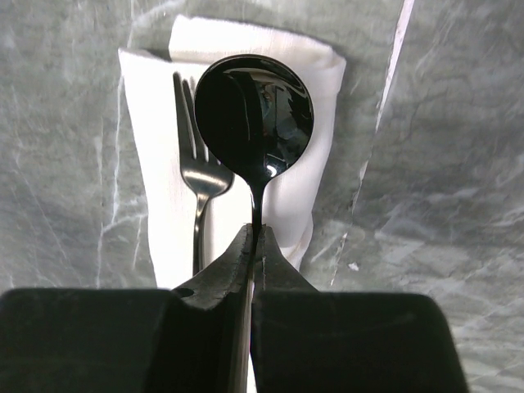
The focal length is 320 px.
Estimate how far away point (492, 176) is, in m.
0.124
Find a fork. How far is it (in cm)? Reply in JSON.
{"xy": [208, 178], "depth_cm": 15.3}
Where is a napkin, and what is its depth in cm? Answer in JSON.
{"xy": [201, 41], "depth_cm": 11.8}
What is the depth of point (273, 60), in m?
0.105
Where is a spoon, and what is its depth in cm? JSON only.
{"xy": [254, 106], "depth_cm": 10.9}
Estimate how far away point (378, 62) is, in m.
0.117
